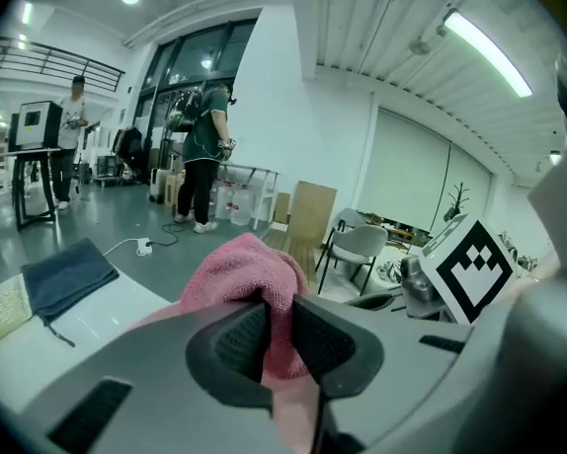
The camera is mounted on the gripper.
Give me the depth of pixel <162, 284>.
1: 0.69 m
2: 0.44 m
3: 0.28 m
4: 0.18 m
1
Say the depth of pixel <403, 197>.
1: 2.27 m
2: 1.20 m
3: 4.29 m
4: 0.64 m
1
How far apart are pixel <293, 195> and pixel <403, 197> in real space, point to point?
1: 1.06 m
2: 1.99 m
2
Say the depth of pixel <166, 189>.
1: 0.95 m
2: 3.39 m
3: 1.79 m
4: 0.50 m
3
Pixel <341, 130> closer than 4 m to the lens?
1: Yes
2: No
1
